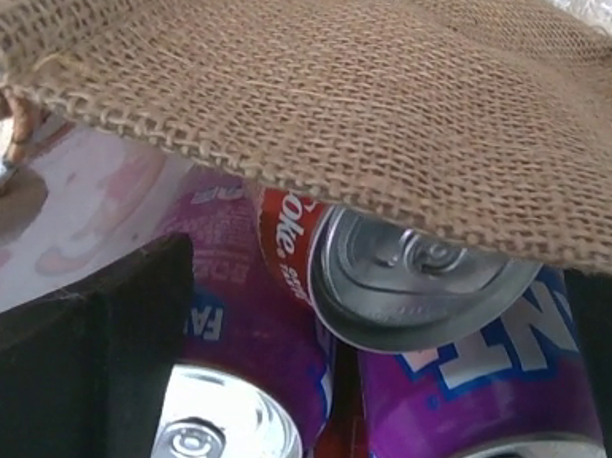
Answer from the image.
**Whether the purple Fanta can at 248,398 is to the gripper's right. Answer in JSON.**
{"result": false}

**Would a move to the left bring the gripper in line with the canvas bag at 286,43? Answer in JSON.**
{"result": true}

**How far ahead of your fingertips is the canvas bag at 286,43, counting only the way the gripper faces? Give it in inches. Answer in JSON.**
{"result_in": 0.3}

